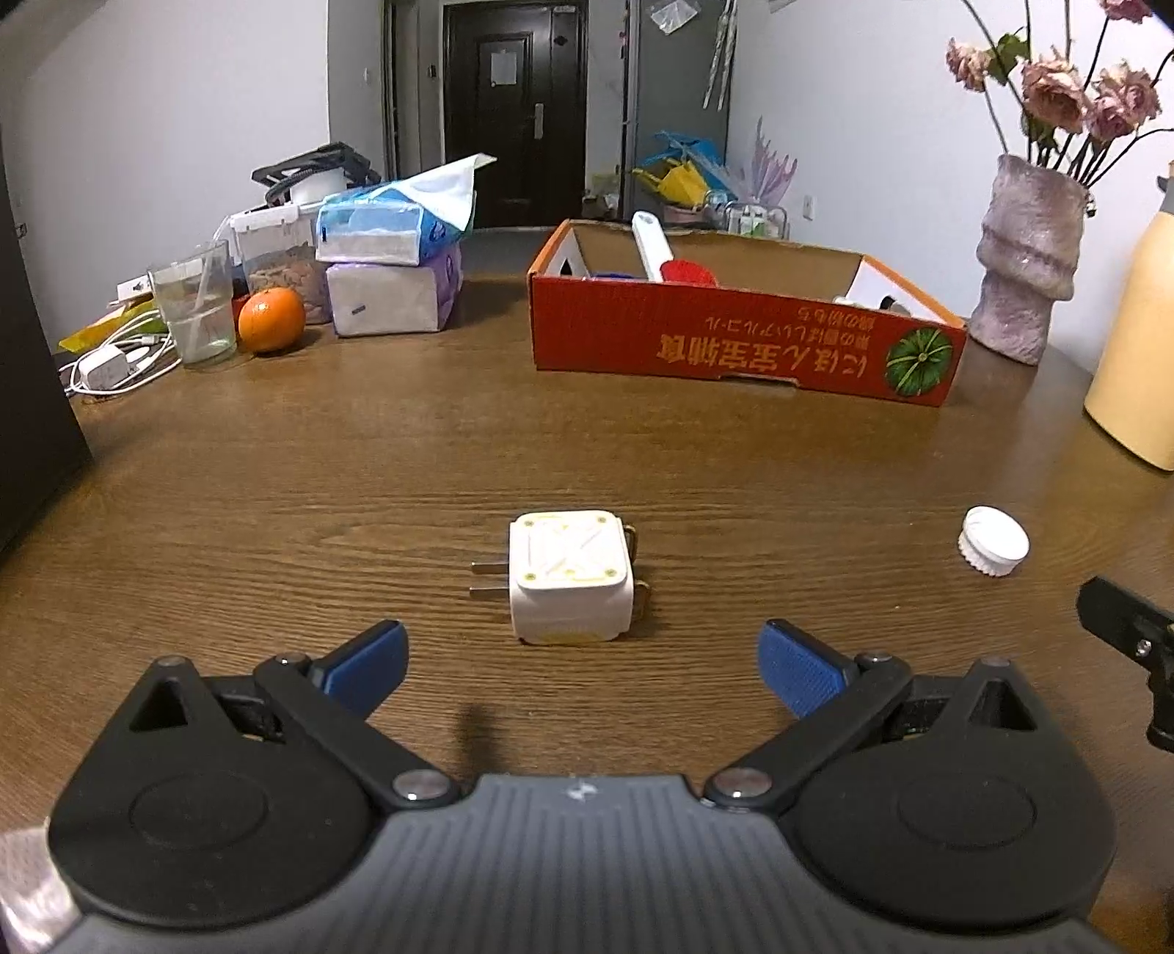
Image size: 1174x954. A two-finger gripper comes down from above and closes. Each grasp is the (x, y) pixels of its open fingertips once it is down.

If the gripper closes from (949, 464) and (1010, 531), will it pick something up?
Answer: No

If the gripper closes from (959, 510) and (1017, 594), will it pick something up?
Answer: Yes

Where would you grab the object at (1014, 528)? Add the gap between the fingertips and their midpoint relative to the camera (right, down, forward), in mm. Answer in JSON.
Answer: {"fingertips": [[944, 520], [1032, 580]], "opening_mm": 63, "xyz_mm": [216, 32, 235]}

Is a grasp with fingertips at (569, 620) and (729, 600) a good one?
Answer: No

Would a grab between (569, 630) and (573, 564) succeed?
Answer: No

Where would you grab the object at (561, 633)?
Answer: [[486, 597], [649, 589]]

